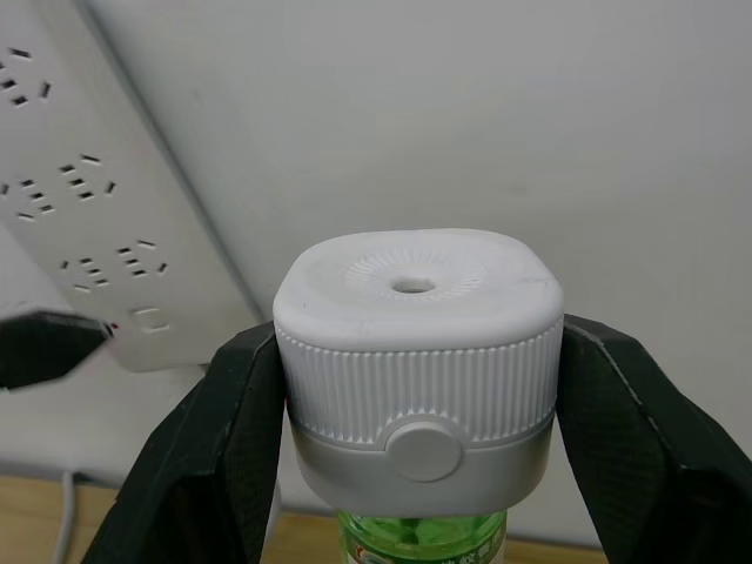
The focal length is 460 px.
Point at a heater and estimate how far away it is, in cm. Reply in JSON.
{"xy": [420, 370], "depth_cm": 7.4}
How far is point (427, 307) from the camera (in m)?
0.077
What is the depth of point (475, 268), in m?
0.096
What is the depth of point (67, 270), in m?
0.224
